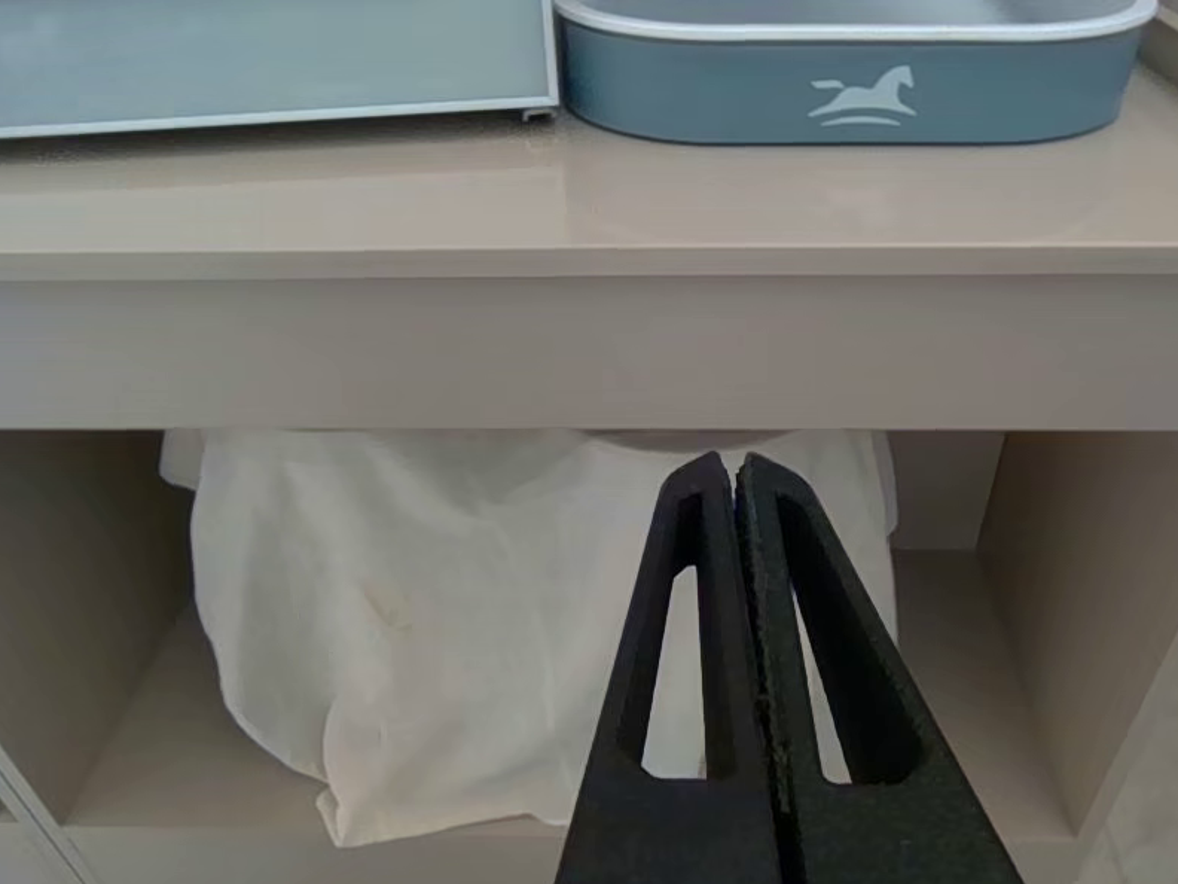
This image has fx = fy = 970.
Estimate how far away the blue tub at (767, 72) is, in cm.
53.1
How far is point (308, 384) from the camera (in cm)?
48.6
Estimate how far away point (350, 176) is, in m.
0.499
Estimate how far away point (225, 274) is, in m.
0.443
